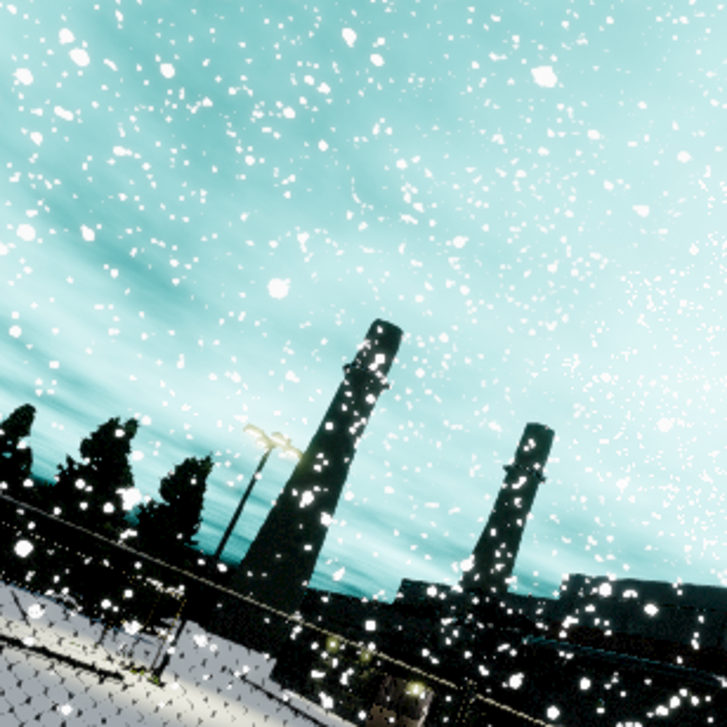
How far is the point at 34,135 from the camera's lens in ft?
39.9

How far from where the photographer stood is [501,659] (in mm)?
36633

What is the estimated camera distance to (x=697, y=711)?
84.1 ft

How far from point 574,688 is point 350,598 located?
2568 cm

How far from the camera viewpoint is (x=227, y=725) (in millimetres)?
24285

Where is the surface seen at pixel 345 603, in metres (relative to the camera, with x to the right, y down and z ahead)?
(-1.00, 18.38, 55.76)

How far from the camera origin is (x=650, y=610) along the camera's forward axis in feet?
36.5

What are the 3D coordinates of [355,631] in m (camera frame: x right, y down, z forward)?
(-0.30, 19.14, 51.76)

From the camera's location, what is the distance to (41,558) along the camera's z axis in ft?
175

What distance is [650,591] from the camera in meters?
30.7

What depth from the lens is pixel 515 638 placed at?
36.6m

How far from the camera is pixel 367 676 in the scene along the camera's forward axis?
156 ft

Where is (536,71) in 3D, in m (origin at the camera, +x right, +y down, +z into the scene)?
(1.34, -2.11, 5.74)

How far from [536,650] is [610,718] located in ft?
16.1
